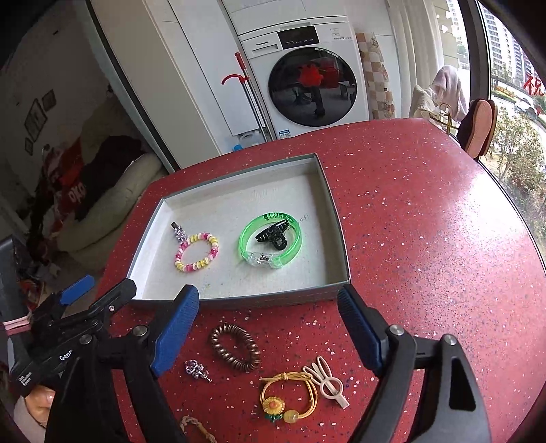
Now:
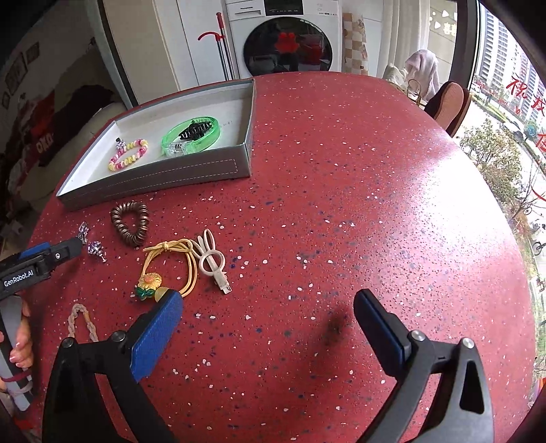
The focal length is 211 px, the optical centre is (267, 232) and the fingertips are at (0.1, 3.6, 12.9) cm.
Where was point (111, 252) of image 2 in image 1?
[215, 372]
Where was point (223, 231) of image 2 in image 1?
[334, 357]
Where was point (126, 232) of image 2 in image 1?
[234, 360]
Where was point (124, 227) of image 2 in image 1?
[230, 355]
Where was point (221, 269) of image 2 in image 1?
[341, 393]
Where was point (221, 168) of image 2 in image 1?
[324, 296]
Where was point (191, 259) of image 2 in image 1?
[311, 385]
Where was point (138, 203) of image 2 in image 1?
[236, 328]
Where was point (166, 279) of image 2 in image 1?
[287, 400]
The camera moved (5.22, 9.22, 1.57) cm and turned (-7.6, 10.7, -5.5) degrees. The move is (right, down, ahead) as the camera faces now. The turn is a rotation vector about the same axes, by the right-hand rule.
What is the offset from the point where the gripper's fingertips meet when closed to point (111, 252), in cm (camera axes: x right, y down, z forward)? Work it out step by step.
Match in image 1: (215, 372)
Lens distortion: too large to triangulate
Estimated depth ≈ 16.1 cm
Right of the camera ≈ -14.9 cm
Down from the camera ≈ 1.9 cm
From the fingertips = (right, down, depth) − fingertips = (-14.9, 1.9, 16.1) − (0.1, 3.6, 12.9) = (-15.0, -1.7, 3.2) cm
Is that point where the fingertips would close? no
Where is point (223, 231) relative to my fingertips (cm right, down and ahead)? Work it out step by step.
Match in image 1: (334, 357)
Lens distortion: too large to triangulate
Estimated depth ≈ 16.0 cm
Right of the camera = (x − centre x) × depth ÷ focal length = (223 − 267) × 16.0 ÷ 211 = -3.3 cm
Down from the camera = (y − centre y) × depth ÷ focal length = (231 − 232) × 16.0 ÷ 211 = -0.1 cm
From the fingertips = (right, down, depth) − fingertips = (-3.3, -0.1, 16.0) − (0.1, 3.6, 12.9) = (-3.4, -3.7, 3.1) cm
Is that point where the fingertips would close? no
